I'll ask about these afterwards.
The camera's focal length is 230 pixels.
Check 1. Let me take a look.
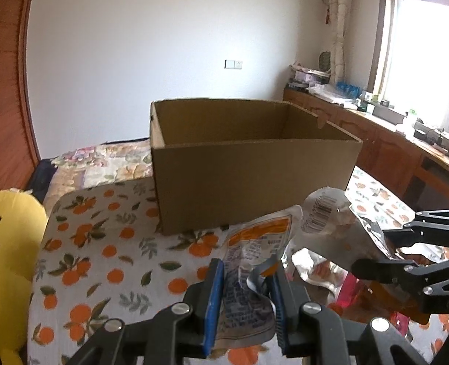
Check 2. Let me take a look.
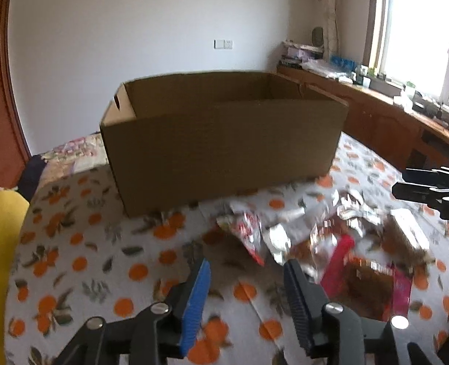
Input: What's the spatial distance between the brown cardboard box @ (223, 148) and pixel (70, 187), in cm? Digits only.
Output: 26.6
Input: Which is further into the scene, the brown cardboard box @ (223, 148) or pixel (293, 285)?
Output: brown cardboard box @ (223, 148)
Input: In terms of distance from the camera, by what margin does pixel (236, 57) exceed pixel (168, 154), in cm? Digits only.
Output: 166.2
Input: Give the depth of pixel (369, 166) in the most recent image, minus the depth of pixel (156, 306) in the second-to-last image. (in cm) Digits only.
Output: 17.9
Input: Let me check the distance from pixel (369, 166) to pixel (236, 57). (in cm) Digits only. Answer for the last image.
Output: 190.6
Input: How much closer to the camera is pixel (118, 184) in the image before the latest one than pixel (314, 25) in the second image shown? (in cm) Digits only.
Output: 148.3
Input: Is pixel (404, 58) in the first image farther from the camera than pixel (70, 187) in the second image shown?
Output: Yes.
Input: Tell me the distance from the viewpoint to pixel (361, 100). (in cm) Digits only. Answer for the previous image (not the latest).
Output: 157.7
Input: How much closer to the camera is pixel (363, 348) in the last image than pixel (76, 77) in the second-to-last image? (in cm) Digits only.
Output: 138.3
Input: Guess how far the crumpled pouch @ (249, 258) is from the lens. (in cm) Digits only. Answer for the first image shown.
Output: 10.9
